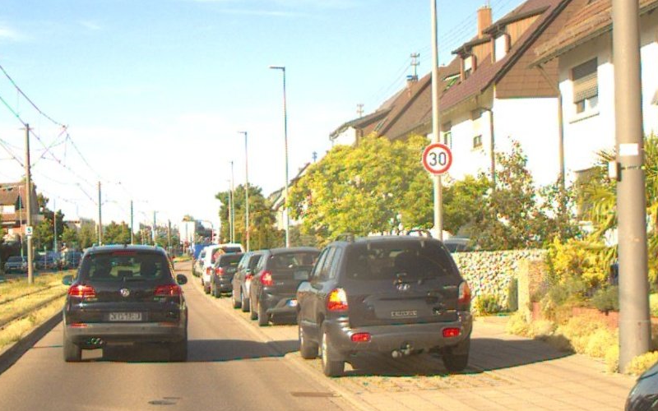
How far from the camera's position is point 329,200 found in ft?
153

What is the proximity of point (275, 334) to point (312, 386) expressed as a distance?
29.9ft

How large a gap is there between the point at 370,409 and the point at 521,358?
4.84m

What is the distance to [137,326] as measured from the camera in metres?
18.3

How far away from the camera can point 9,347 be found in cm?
2089

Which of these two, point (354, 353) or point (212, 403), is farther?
point (354, 353)

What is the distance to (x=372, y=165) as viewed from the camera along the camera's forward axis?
45.8 meters

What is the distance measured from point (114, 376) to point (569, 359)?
19.1 feet

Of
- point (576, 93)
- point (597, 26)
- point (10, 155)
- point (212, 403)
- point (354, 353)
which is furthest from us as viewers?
point (10, 155)

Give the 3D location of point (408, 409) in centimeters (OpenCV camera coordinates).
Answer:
(78, 194, 1336)

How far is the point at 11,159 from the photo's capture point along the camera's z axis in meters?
60.0

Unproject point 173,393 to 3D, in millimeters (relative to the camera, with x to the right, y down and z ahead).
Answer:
(-1767, 2047, 15073)

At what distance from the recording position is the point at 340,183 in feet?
158

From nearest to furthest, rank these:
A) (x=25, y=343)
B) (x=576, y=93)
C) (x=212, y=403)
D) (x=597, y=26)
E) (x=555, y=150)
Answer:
(x=212, y=403), (x=25, y=343), (x=597, y=26), (x=576, y=93), (x=555, y=150)

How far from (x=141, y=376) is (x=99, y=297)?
5.86 ft

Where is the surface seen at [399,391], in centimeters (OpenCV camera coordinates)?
(78, 198, 1497)

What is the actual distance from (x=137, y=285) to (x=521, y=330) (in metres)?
6.52

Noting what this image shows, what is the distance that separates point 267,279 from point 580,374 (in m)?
11.9

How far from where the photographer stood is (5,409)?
13.3m

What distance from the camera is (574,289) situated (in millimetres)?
19885

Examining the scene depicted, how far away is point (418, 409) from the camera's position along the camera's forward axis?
13.3 m

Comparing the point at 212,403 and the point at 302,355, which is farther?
the point at 302,355

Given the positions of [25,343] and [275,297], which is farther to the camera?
[275,297]
